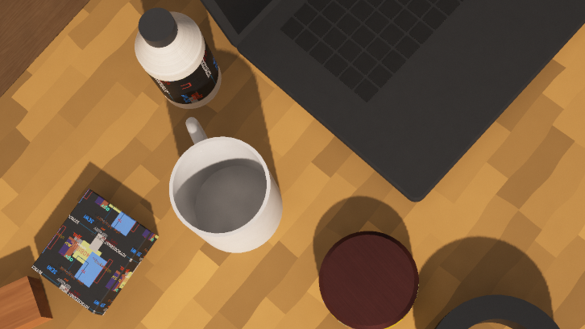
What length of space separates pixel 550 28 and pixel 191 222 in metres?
0.373

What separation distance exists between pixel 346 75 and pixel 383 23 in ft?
0.202

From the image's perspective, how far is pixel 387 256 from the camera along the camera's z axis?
68.5cm

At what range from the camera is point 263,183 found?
2.440ft

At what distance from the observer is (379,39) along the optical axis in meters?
0.758

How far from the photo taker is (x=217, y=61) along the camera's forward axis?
0.783 m

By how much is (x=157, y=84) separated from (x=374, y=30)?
0.686 ft

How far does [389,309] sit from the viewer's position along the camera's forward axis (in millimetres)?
673

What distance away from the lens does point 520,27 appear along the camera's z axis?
748 mm

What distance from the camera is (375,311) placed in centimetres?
67.4

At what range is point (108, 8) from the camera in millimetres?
810

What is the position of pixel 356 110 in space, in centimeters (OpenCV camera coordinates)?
(5.9, -5.0, 74.4)

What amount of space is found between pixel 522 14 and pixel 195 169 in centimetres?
33.5

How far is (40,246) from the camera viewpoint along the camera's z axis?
0.755 m

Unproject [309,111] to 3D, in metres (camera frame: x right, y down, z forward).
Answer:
(0.015, -0.049, 0.753)

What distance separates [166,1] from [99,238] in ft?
0.815

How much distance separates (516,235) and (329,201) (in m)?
0.169

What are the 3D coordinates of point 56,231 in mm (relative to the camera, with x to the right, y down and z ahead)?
(-223, 63, 757)

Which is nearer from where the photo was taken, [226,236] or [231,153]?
[226,236]
